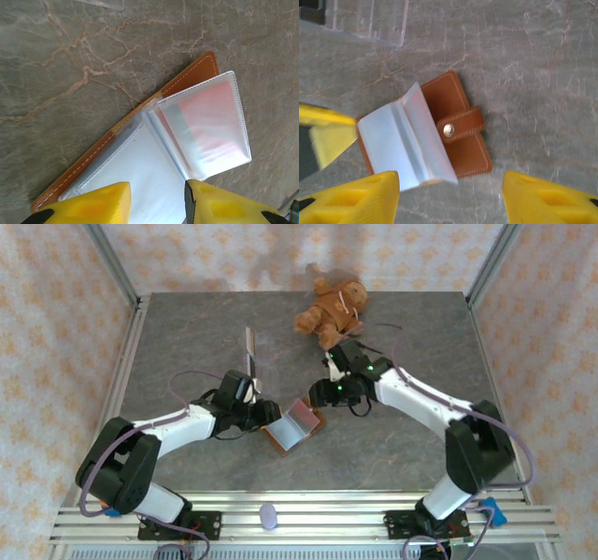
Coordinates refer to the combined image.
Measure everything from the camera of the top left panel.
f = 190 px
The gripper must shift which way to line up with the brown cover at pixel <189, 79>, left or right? right
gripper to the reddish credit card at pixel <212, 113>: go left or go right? right
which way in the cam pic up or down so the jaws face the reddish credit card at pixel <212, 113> up
